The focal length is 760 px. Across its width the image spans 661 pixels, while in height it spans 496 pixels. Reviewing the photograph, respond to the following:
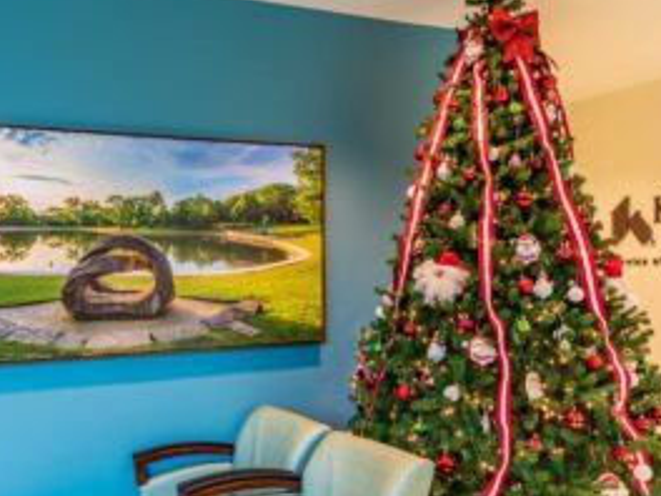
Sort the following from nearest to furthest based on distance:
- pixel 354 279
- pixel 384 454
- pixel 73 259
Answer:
pixel 384 454 → pixel 73 259 → pixel 354 279

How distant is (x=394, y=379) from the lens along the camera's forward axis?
11.8 feet

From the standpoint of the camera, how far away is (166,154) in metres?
3.73

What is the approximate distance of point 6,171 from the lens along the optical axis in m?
3.31

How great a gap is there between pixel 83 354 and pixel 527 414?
1997 mm

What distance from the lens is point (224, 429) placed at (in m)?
3.92

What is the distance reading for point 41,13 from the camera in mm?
3508

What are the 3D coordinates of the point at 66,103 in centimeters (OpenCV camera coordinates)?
(-126, -68, 354)

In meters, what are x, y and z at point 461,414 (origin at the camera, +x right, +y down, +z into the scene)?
(0.55, 0.71, 3.25)

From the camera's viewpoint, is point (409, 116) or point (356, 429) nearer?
point (356, 429)

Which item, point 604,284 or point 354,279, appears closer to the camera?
point 604,284

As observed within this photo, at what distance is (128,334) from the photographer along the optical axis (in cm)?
359

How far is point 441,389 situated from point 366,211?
55.9 inches

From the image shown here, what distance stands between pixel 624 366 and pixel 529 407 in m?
0.42

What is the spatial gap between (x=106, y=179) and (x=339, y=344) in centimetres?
161

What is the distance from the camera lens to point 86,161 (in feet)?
11.5

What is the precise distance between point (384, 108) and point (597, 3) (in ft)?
4.08

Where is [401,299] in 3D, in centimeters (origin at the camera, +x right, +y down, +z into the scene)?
(33, 25, 364)

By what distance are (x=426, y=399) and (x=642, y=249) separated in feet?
12.3

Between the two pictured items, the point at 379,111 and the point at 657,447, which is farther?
the point at 379,111

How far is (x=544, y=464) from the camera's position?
319 centimetres

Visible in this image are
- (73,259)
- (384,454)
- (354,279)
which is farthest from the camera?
(354,279)

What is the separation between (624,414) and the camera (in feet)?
10.5
